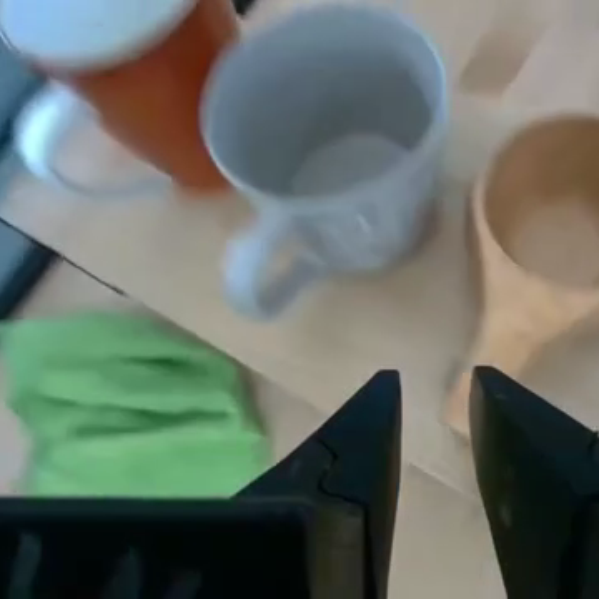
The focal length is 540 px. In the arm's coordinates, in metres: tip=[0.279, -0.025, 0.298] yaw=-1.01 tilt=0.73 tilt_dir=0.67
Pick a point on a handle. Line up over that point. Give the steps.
Handle: pixel (54, 110)
Going straight down, the gripper lands at: (428, 468)
Gap right in the picture ≈ -0.152 m
Gap up in the picture ≈ 0.137 m
Picture right, in the arm's axes = (cos(yaw), sin(yaw)) = (cos(-1.01), sin(-1.01)) = (0.532, -0.847)
Picture up, in the arm's axes = (-sin(yaw), cos(yaw)) = (0.847, 0.532)
Move = gap right × picture right + gap up × picture up = -0.152 × (0.532, -0.847) + 0.137 × (0.847, 0.532) = (0.035, 0.202) m
New position = tip + move = (0.279, -0.025) + (0.035, 0.202) = (0.314, 0.177) m
Length of the move = √(0.035² + 0.202²) = 0.205 m
Already lined up (within 0.02 m)? 0.205 ≥ 0.02, so no
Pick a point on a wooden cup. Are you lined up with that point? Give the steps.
Wooden cup: pixel (581, 210)
Going straight down, the gripper lands at: (428, 468)
Gap right in the picture ≈ 0.084 m
Gap up in the picture ≈ 0.124 m
Picture right, in the arm's axes = (cos(yaw), sin(yaw)) = (cos(-1.01), sin(-1.01)) = (0.532, -0.847)
Picture up, in the arm's axes = (-sin(yaw), cos(yaw)) = (0.847, 0.532)
Move = gap right × picture right + gap up × picture up = 0.084 × (0.532, -0.847) + 0.124 × (0.847, 0.532) = (0.150, -0.005) m
New position = tip + move = (0.279, -0.025) + (0.150, -0.005) = (0.429, -0.030) m
Length of the move = √(0.150² + (-0.005)²) = 0.150 m
Lined up (within 0.02 m)? 0.150 ≥ 0.02, so no
